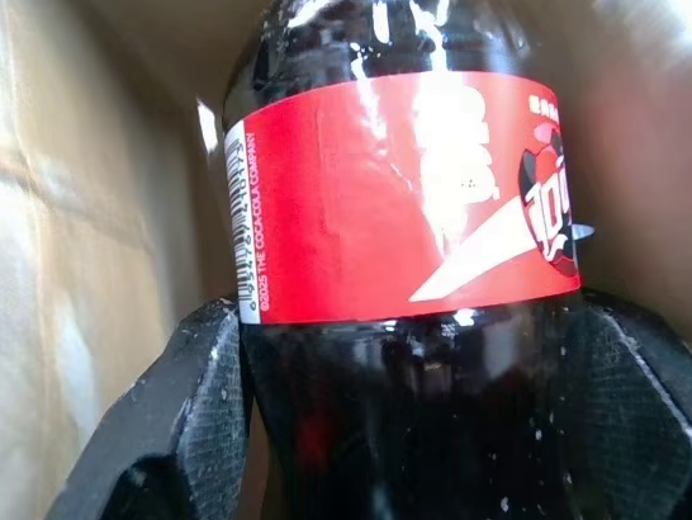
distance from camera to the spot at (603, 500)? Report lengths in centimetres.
Around 7.7 cm.
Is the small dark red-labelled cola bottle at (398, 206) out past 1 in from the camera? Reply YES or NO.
YES.
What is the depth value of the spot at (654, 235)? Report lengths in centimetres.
The depth is 7.7 cm.
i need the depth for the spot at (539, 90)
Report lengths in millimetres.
The depth is 76 mm.
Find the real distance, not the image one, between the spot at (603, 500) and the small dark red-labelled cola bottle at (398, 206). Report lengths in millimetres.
Roughly 57 mm in a straight line.
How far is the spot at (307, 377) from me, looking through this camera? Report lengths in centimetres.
The depth is 7.3 cm.
